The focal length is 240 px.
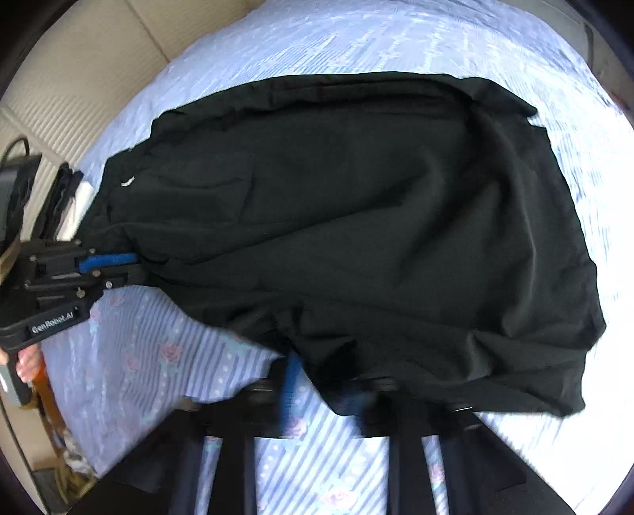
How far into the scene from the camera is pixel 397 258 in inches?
4.70

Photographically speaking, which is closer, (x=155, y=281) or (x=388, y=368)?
(x=388, y=368)

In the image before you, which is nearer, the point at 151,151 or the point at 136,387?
the point at 136,387

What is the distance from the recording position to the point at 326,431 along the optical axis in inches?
4.57

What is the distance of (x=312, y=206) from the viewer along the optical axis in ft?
0.463

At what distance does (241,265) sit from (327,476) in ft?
0.447

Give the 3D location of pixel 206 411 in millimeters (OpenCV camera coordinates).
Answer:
(-39, 47, 66)

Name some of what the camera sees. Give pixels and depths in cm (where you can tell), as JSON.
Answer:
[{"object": "beige padded headboard", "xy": [79, 79]}, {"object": "pants", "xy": [357, 218], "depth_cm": 12.5}, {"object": "cable", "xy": [24, 141]}]

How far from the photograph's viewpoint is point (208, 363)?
14.0 centimetres

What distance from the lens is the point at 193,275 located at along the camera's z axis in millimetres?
137

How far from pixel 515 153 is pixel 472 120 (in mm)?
44

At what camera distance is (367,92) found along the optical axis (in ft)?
0.497

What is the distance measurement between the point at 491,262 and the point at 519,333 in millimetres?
44

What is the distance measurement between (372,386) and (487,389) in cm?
7.5

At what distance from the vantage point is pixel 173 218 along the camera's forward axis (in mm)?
152

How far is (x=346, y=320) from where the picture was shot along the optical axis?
11.7 centimetres

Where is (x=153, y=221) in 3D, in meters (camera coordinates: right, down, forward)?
(-0.128, -0.039, 0.152)

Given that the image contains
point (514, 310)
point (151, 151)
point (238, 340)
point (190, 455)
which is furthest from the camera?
point (151, 151)
